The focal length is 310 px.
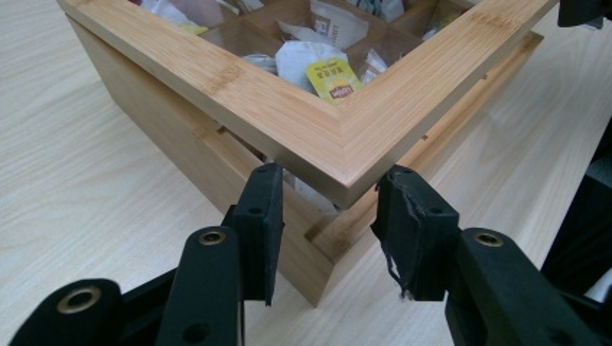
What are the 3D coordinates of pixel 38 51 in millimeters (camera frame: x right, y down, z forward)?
(-250, -114, 291)

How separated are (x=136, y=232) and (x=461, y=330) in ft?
0.624

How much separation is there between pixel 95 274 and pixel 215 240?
155 mm

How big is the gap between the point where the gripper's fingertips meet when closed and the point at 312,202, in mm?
15

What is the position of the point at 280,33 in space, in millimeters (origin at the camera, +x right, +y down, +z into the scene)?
(-18, -99, 222)

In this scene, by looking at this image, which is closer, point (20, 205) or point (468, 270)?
point (468, 270)

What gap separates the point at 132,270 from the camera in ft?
0.596

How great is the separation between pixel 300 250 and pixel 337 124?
0.066m

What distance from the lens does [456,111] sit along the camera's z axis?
6.61 inches

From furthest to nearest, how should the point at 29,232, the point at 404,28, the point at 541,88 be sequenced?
the point at 541,88, the point at 404,28, the point at 29,232

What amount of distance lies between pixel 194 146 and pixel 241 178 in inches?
2.07

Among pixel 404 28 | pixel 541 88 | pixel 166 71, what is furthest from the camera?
pixel 541 88

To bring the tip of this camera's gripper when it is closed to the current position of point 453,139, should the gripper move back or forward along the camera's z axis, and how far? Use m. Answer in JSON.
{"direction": "forward", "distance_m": 0.060}

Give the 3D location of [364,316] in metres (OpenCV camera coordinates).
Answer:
(0.033, 0.080, 0.175)

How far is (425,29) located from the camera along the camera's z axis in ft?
0.830

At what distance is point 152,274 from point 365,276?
0.412 feet

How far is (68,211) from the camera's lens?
201mm

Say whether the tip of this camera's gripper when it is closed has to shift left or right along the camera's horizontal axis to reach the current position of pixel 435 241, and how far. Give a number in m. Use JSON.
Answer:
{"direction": "right", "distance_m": 0.020}

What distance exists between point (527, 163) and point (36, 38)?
45.7 centimetres

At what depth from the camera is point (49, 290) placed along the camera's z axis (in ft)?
0.567

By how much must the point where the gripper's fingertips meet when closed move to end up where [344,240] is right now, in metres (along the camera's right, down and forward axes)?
(0.005, 0.019, 0.009)

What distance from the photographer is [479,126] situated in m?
0.268

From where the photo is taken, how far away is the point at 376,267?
19.2 cm

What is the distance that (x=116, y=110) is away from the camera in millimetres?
253

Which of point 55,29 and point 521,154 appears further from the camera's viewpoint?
point 55,29

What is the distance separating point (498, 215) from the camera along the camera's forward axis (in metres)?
0.218

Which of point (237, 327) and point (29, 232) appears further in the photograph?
point (29, 232)
